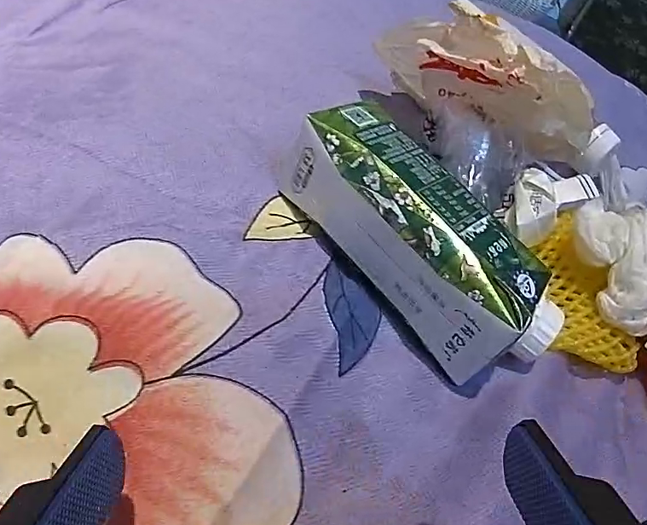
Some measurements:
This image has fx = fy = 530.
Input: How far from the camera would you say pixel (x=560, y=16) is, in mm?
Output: Estimated at 2153mm.
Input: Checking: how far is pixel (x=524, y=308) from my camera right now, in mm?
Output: About 179mm from the camera.
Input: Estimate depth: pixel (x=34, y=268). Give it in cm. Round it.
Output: 17cm, roughly.
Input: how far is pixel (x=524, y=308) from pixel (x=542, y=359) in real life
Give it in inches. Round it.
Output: Roughly 2in.
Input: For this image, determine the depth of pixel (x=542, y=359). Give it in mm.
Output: Maybe 224mm.
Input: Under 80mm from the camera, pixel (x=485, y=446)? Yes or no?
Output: no
